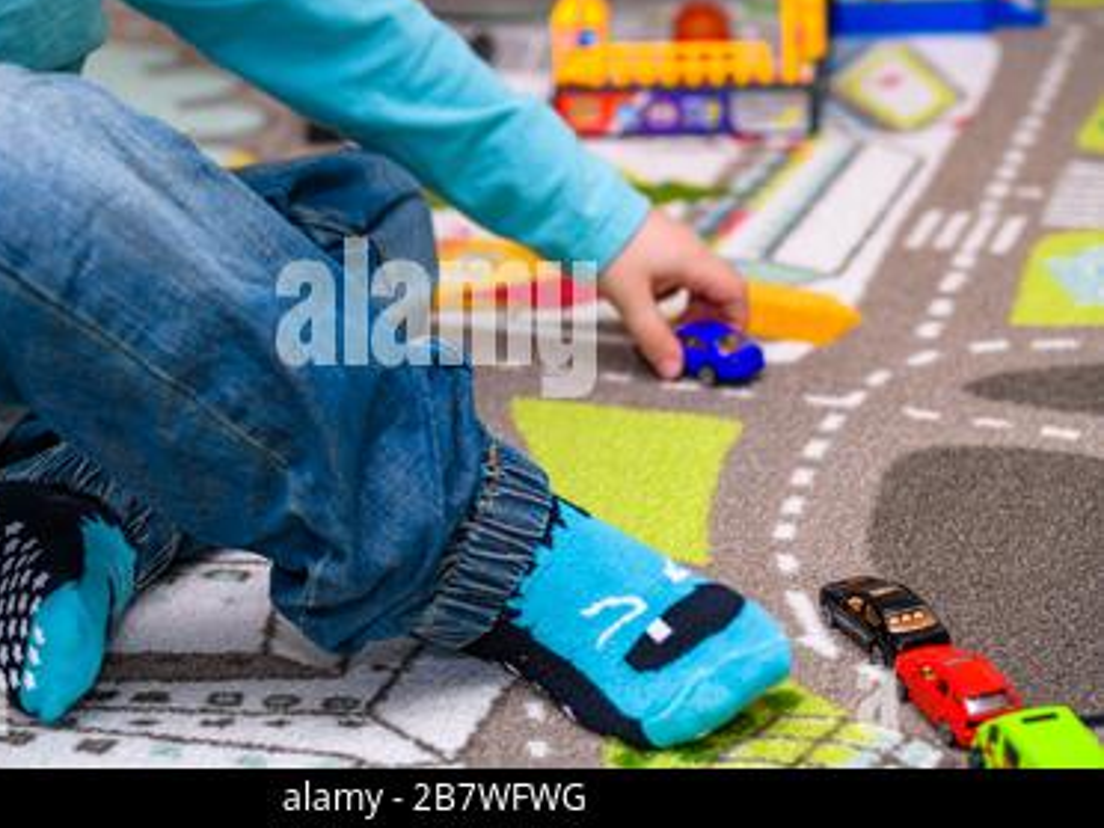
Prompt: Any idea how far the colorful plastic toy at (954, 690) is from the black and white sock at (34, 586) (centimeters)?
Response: 45.4 centimeters

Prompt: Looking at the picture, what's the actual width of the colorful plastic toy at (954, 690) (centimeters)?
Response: 3.8 centimeters

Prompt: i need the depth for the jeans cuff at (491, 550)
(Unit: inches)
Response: 63.3 inches

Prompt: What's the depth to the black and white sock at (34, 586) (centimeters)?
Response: 168.2 centimeters

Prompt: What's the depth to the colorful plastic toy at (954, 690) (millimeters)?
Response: 1572 millimeters

